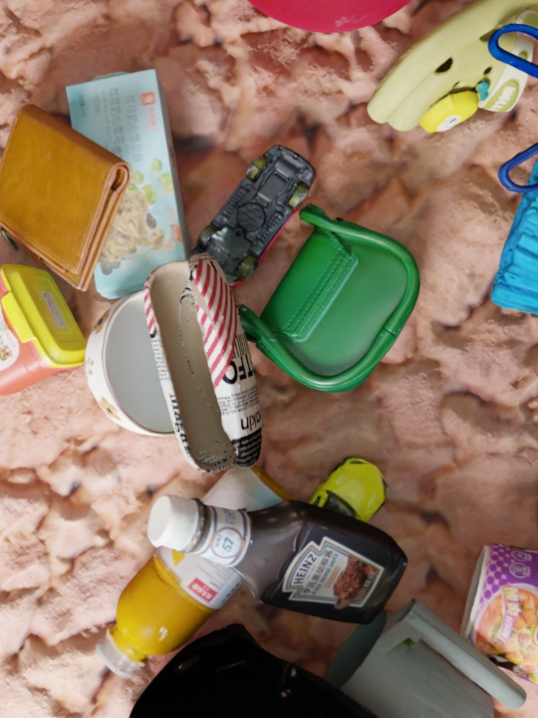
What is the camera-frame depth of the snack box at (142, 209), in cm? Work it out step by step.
Edges: (107, 74), (139, 290)
Physical size parallel to the image plane ≈ 17.6 cm
Apparent size = √((139 − 107)² + (290 − 74)²) = 218 px
Focal length ≈ 910 px
Distance = focal length × physical size / apparent size = 910 × 17.6 / 218 = 73.5 cm
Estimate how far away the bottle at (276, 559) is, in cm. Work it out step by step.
Edges: (148, 517), (400, 581)
Physical size parallel to the image plane ≈ 18.7 cm
Apparent size = √((400 − 148)² + (581 − 517)²) = 260 px
Distance = focal length × physical size / apparent size = 910 × 18.7 / 260 = 65.5 cm
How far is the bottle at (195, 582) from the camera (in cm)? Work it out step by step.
Edges: (274, 481), (108, 669)
Physical size parallel to the image plane ≈ 19.5 cm
Apparent size = √((274 − 108)² + (669 − 481)²) = 251 px
Distance = focal length × physical size / apparent size = 910 × 19.5 / 251 = 70.7 cm
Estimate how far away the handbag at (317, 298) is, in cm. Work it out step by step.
Edges: (379, 233), (289, 376)
Physical size parallel to the image plane ≈ 13.1 cm
Apparent size = √((379 − 289)² + (376 − 233)²) = 169 px
Distance = focal length × physical size / apparent size = 910 × 13.1 / 169 = 70.5 cm
